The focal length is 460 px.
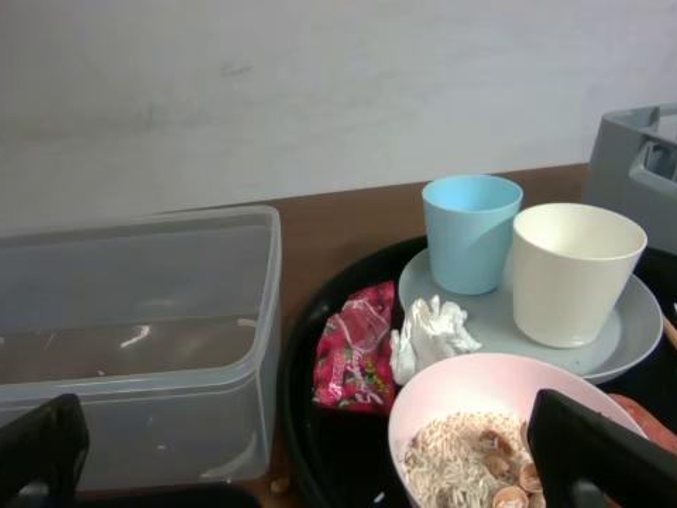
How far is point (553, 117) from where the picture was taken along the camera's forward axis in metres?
0.617

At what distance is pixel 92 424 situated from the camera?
0.694ft

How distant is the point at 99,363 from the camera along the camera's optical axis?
1.176 ft

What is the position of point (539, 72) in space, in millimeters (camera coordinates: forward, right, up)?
(586, 250, 227)

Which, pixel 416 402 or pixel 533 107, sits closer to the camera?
pixel 416 402

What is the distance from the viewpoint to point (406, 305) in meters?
0.364

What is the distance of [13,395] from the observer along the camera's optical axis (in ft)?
0.643

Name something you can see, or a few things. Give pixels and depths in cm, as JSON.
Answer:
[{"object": "bowl", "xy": [467, 388], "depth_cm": 26.9}]

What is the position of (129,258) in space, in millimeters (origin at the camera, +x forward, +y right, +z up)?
(363, -171, -4)

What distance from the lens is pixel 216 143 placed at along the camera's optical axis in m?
0.579

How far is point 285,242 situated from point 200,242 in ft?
0.546

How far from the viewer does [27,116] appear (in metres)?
0.533

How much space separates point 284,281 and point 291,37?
291 mm

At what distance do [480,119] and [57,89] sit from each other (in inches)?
20.70

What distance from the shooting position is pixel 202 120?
56.2 centimetres

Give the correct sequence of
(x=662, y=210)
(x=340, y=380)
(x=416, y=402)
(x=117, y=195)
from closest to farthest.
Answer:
(x=416, y=402), (x=340, y=380), (x=662, y=210), (x=117, y=195)

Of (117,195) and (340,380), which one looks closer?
(340,380)

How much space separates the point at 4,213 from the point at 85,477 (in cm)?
49.6
